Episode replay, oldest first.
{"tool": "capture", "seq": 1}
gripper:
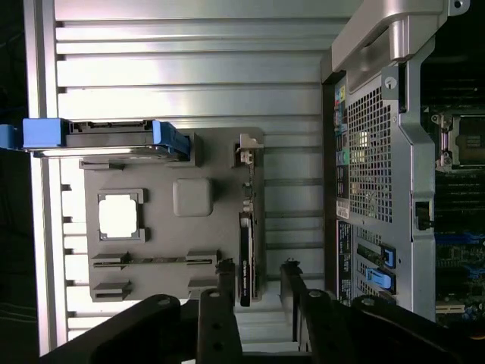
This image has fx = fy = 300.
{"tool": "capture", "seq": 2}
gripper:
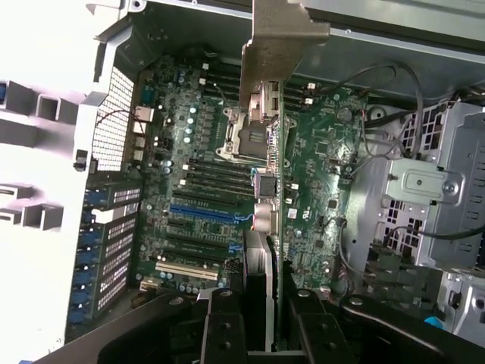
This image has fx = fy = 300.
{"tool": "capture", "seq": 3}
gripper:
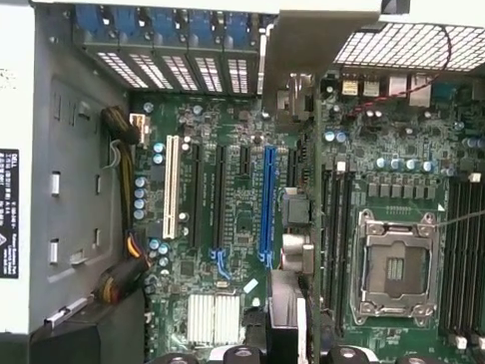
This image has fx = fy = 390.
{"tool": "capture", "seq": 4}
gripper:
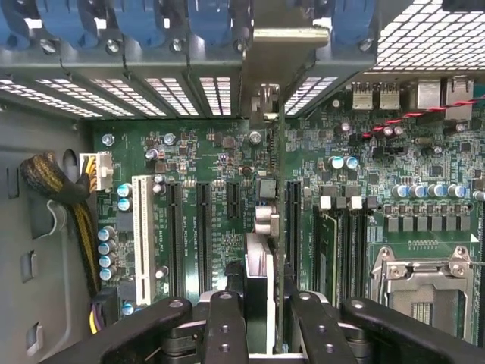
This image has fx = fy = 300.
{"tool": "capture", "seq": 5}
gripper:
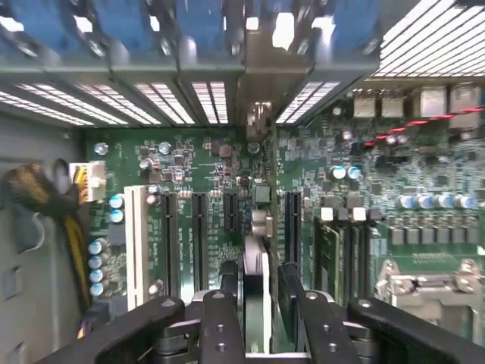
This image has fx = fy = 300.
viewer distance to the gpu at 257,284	11.7 centimetres
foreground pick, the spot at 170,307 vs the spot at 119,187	The spot at 170,307
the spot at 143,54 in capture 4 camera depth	9.6 centimetres
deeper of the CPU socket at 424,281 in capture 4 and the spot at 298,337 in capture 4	The CPU socket at 424,281 in capture 4
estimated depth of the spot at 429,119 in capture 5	16.1 centimetres
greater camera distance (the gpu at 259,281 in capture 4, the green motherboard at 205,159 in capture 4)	The green motherboard
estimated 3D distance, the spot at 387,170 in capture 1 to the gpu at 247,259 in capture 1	15.0 centimetres
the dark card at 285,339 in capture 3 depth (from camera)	11.5 centimetres
